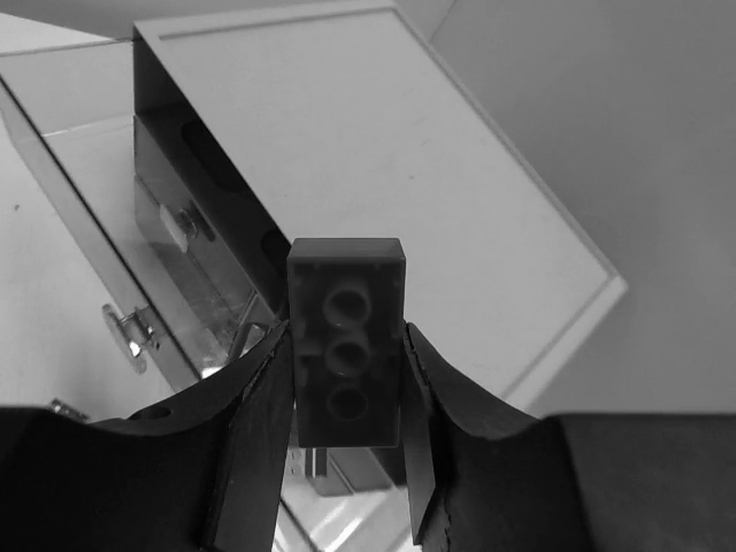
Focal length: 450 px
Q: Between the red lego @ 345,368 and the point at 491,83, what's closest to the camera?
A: the red lego @ 345,368
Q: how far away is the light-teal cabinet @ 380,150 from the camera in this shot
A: 0.311 m
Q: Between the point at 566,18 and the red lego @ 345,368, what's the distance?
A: 0.497 m
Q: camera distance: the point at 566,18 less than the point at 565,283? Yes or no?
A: no
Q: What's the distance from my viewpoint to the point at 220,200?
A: 0.328 m
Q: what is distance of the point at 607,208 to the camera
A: 0.419 m
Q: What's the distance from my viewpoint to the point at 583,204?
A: 0.443 m
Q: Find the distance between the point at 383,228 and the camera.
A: 0.283 m
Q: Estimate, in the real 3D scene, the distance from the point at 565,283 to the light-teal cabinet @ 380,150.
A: 0.167 m
